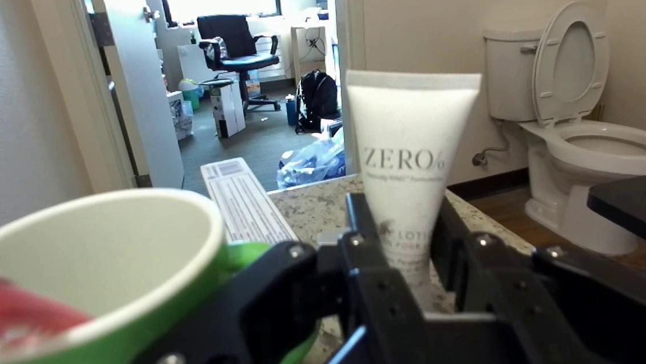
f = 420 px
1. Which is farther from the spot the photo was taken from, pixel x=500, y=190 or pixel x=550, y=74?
Pixel x=500, y=190
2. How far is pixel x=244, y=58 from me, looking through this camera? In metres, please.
Approx. 3.37 meters
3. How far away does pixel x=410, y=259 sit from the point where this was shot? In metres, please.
Approx. 0.15 meters
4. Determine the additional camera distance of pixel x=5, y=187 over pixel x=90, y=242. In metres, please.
Approx. 0.69 meters
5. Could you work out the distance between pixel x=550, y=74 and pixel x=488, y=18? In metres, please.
Approx. 0.30 meters
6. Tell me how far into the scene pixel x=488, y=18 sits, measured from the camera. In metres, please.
Approx. 1.54 meters
